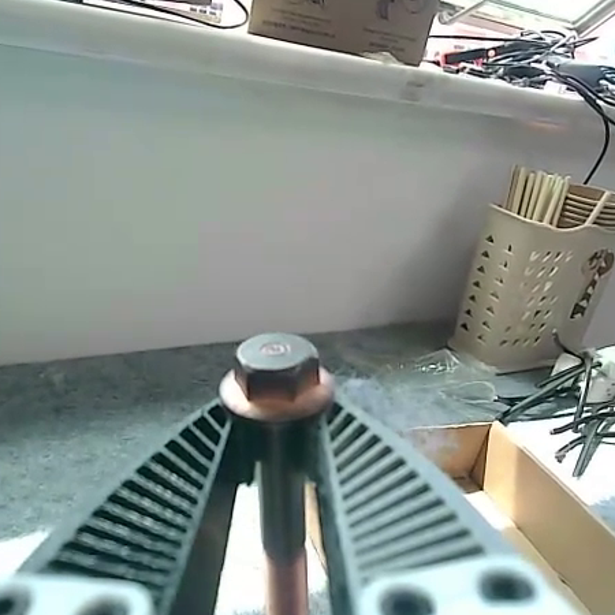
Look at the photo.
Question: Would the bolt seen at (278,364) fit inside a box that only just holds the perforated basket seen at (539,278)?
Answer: yes

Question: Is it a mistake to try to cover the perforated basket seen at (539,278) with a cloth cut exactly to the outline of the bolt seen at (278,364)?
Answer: yes

